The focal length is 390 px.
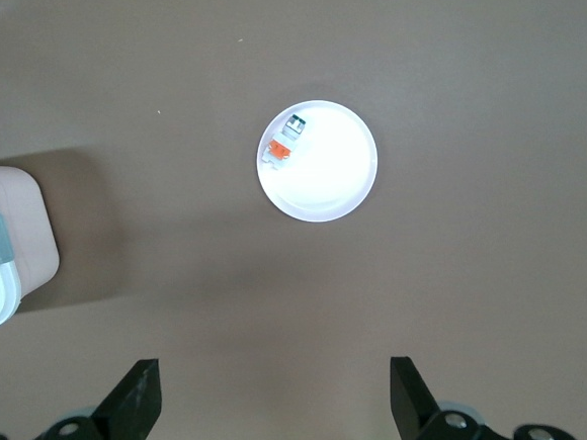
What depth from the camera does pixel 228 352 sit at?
26.66 inches

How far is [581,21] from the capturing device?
562mm

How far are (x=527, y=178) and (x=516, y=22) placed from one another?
0.760ft

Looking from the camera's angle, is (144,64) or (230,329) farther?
(230,329)

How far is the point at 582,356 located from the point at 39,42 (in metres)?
1.015

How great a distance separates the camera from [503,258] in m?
0.627

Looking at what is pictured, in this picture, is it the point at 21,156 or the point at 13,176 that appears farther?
the point at 21,156

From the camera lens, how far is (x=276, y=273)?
0.649 meters

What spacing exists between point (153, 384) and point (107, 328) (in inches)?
24.14

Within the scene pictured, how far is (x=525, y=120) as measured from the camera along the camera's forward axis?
58.9 cm

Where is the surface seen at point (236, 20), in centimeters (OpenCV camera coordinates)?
(-8.5, -29.7, 58.5)

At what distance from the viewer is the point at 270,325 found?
2.181 feet

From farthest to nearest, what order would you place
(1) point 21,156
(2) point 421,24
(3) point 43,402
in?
(3) point 43,402, (1) point 21,156, (2) point 421,24

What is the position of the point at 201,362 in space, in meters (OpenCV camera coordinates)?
(-0.160, 0.249, 0.683)

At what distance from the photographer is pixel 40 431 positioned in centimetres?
72.1

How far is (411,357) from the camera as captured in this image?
66.3 cm

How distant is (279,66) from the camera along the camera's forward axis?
594mm

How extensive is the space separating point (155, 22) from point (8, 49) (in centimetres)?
23.3

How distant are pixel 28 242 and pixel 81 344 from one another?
0.724ft

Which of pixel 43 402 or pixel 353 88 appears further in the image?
pixel 43 402

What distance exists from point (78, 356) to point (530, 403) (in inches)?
31.46

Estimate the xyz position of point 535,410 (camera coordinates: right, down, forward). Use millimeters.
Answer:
(425, 334, 670)

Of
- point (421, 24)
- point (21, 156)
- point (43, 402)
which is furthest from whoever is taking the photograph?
point (43, 402)
